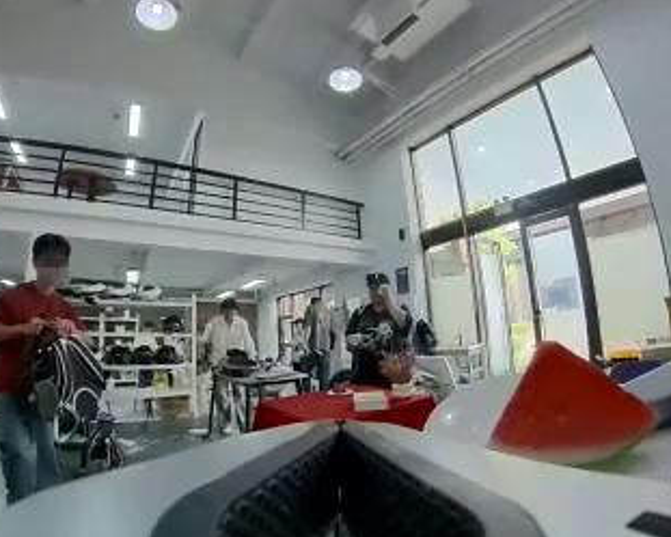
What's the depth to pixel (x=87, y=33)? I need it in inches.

about 149.5 inches

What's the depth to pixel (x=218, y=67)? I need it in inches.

about 197.3 inches

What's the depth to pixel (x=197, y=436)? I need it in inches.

about 121.3 inches

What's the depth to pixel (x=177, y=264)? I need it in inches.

about 198.7 inches

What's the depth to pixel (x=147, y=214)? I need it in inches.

about 153.2 inches

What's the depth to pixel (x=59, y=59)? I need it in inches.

about 146.4 inches

